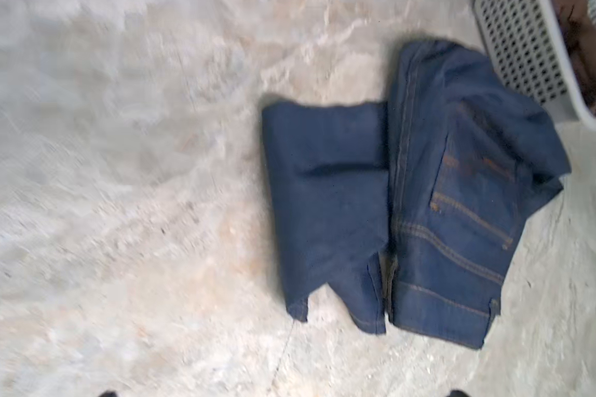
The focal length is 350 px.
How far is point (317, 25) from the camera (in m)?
0.40
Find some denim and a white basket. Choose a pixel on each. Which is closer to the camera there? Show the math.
Denim: at (416, 180), depth ≈ 35.4 cm
White basket: at (516, 16), depth ≈ 45.8 cm
Depths: 35.4 < 45.8
Closer to the camera: denim
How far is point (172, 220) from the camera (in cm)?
29.9
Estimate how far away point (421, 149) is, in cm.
35.9
